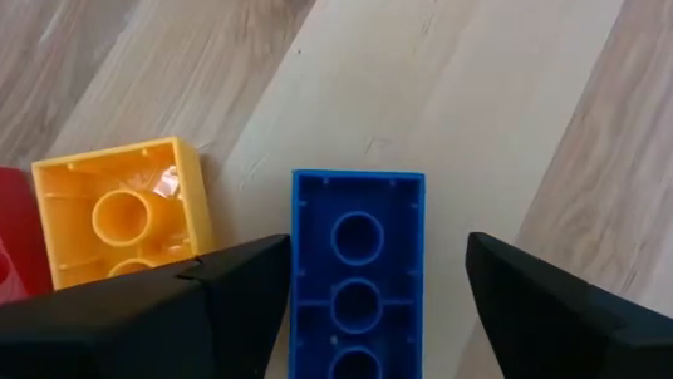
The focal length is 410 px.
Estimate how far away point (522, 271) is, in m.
0.08
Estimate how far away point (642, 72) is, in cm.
13.1
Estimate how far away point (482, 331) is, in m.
0.12
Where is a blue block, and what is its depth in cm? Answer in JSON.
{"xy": [358, 208], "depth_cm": 10.4}
